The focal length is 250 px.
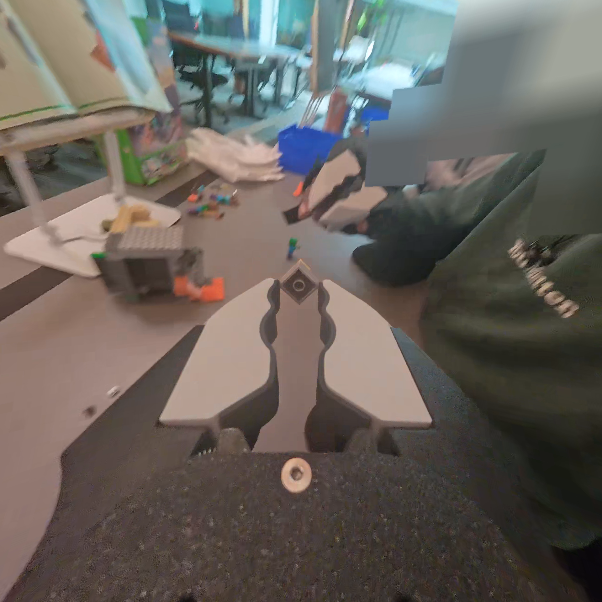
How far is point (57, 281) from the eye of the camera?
35.8 centimetres

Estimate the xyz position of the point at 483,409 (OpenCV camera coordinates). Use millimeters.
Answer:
(210, 124, 290)

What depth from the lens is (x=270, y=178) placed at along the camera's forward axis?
0.709m

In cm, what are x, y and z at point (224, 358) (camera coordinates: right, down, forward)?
(-2.4, 1.8, 7.9)

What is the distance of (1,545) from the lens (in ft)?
0.616

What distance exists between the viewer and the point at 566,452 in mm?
233

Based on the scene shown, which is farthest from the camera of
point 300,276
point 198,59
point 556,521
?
point 198,59

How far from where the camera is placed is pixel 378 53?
14.574ft

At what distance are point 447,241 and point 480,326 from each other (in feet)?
0.612

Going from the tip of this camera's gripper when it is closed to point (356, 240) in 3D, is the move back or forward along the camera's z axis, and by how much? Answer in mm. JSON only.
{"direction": "forward", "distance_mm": 442}

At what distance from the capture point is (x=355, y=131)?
3.733ft

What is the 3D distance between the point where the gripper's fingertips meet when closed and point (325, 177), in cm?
14.4

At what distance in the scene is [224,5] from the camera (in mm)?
4373

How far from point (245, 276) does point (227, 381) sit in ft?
1.239

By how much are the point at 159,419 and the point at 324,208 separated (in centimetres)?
23.2

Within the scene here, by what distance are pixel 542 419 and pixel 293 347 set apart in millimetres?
274

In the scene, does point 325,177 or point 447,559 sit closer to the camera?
point 447,559

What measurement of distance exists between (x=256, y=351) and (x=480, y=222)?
1.349ft

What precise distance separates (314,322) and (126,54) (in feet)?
1.605

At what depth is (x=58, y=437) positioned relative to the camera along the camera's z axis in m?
0.238

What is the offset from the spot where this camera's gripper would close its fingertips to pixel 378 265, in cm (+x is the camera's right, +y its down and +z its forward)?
(15.4, -6.2, 35.5)

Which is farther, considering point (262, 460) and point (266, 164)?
point (266, 164)

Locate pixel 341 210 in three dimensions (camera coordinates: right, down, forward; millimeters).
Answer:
(37, -84, 232)

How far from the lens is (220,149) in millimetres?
690

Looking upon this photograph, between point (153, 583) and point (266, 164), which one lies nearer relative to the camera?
point (153, 583)

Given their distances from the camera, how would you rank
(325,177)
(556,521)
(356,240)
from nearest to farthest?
(325,177) < (556,521) < (356,240)

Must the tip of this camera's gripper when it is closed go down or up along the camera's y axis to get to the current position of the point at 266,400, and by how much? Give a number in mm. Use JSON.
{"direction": "down", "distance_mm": 37}
